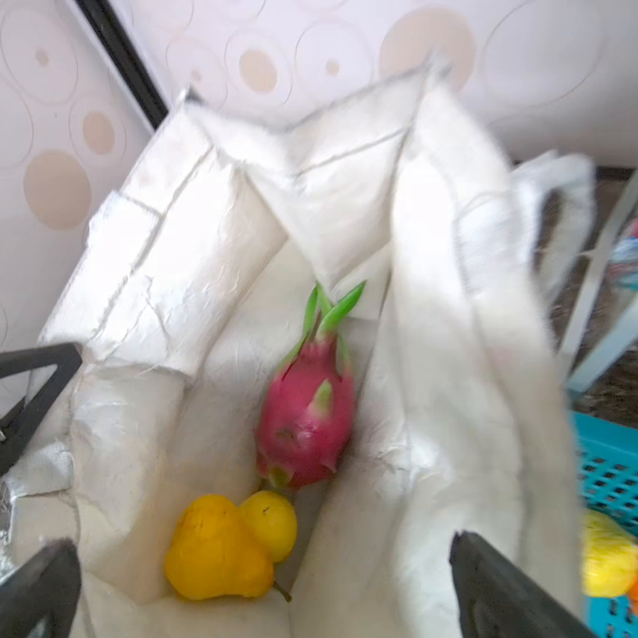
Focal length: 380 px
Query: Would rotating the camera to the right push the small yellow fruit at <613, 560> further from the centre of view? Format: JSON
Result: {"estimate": "no"}
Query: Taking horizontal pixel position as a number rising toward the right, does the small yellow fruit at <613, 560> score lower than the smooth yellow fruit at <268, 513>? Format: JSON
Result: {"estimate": "no"}
